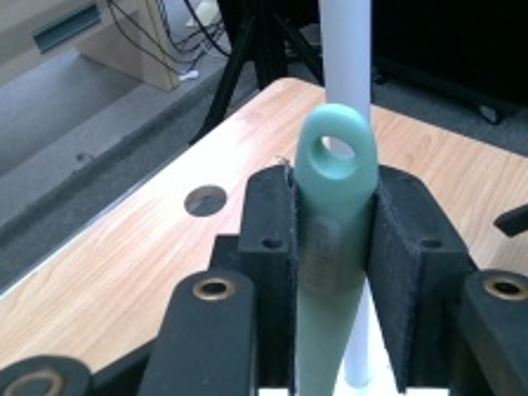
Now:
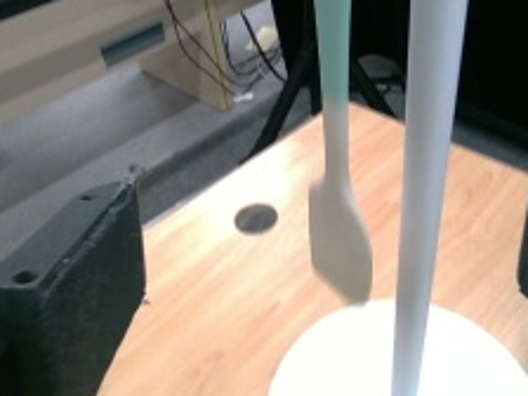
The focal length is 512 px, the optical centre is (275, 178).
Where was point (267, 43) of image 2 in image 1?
[208, 18]
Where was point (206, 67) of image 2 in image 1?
[146, 47]
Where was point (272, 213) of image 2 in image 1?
[221, 193]
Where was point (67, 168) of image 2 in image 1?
[11, 162]
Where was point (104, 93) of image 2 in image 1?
[43, 80]
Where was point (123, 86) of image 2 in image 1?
[63, 72]
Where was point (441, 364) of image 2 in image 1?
hidden
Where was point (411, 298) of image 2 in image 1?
hidden
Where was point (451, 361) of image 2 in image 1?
hidden
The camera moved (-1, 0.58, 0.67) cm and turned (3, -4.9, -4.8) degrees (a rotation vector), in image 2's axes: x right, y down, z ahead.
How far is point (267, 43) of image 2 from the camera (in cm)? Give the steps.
Match in image 1: (208, 18)
Lens distortion: small
Without the rotation = (208, 18) rotated by (-3, 4.9, 4.8) degrees = (265, 45)
Parallax in x = 265 - 267 = -2 px, too small to triangulate
Estimated depth ~ 229.3 cm
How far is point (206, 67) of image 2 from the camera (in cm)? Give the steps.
Match in image 1: (146, 47)
Lens distortion: small
Without the rotation = (146, 47) rotated by (-3, 4.9, 4.8) degrees = (203, 69)
Parallax in x = 203 - 206 = -3 px, too small to triangulate
Estimated depth ~ 183.5 cm
